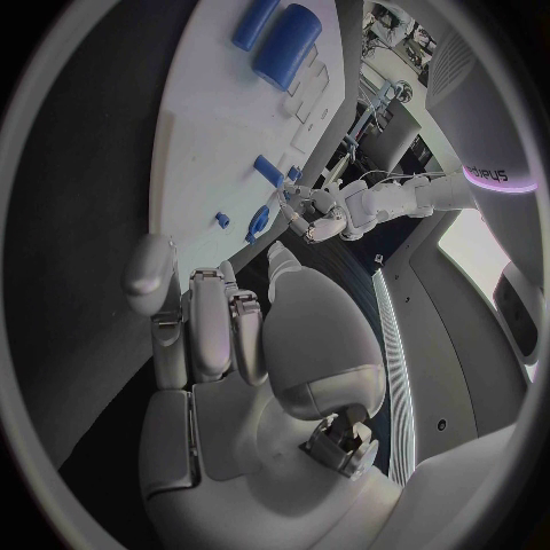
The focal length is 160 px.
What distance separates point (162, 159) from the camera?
3.03 inches

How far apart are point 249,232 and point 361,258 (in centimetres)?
311.4

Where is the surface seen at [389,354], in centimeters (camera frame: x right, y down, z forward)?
(146.9, 80.2, 149.8)

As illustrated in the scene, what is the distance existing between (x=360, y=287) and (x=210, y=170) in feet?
8.09

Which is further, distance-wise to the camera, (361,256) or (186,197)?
(361,256)

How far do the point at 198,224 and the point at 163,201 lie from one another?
0.06 meters

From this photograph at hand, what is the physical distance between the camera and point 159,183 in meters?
0.09

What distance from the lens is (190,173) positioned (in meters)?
0.10

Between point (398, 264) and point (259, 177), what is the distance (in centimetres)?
302.2

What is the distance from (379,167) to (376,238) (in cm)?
183.1

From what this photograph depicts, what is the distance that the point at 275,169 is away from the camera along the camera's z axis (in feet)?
0.54

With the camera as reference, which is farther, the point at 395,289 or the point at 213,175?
the point at 395,289

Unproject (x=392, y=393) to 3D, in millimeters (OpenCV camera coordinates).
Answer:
(1275, 1006, 1141)

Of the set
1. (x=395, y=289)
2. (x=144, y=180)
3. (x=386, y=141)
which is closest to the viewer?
(x=144, y=180)

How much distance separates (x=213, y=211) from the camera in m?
0.16

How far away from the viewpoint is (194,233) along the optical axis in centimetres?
15.5

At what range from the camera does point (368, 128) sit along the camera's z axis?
1.04m

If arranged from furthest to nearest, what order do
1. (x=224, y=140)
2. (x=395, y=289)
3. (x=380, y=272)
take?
(x=380, y=272) → (x=395, y=289) → (x=224, y=140)

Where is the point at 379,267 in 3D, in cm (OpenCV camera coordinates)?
(222.4, -11.5, 270.3)

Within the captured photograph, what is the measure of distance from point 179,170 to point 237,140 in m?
0.07

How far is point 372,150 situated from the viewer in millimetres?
1085

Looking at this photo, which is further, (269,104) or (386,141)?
(386,141)

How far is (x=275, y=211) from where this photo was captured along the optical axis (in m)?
0.42
